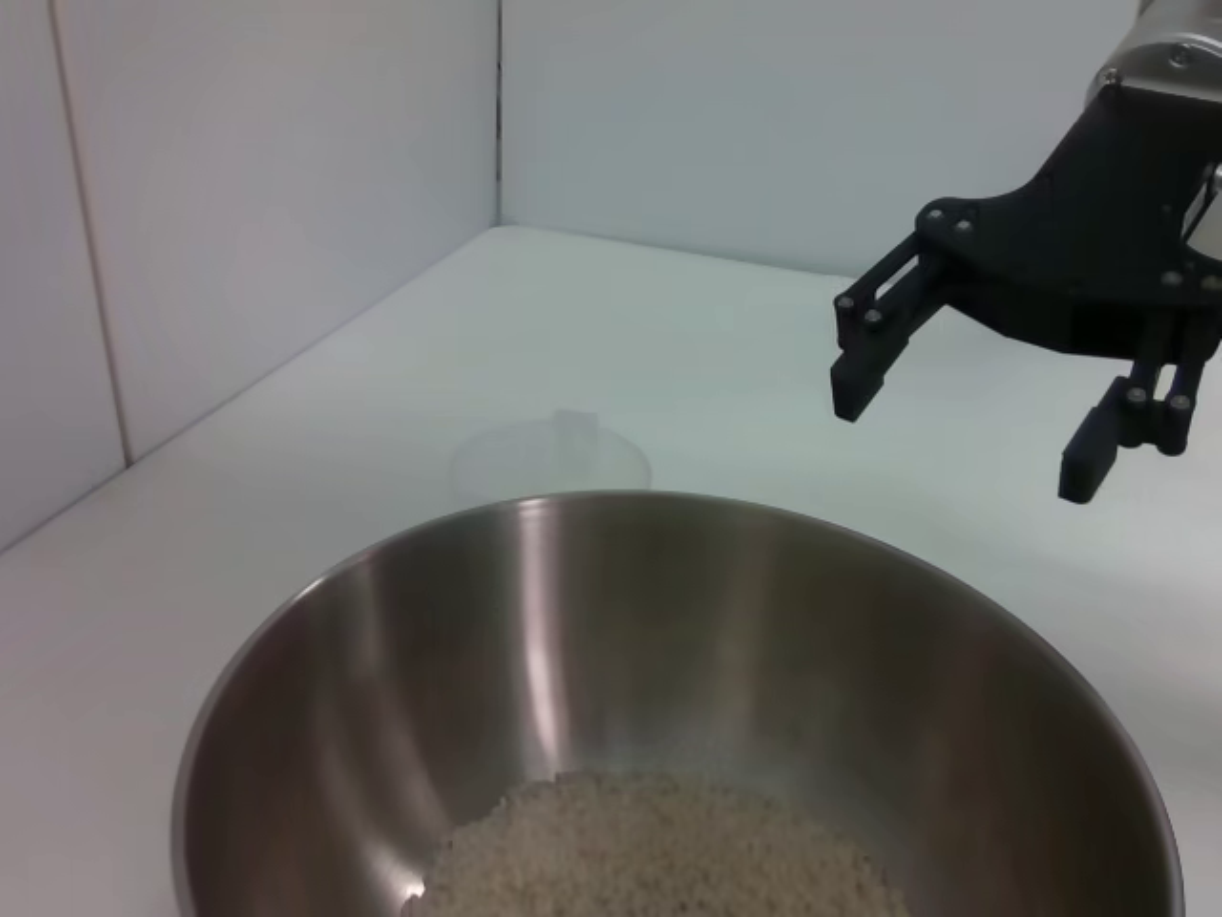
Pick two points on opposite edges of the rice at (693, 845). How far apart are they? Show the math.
Actual size ≈ 12.3 cm
Opposite edges: (445, 845), (854, 845)
Size in pixels = 854 - 445 = 409 px
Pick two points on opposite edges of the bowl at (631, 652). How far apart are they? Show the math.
Actual size ≈ 22.3 cm
Opposite edges: (203, 704), (1104, 704)
Size in pixels = 1104 - 203 = 901 px
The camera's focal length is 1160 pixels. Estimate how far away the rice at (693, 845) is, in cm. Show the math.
Distance = focal length * actual size / size in pixels = 1160 * 12.3 / 409 = 34.9 cm
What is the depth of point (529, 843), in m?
0.352
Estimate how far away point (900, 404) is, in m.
0.633
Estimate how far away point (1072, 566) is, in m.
0.504
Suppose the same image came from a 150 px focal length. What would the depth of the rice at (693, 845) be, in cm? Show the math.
Distance = focal length * actual size / size in pixels = 150 * 12.3 / 409 = 4.5 cm
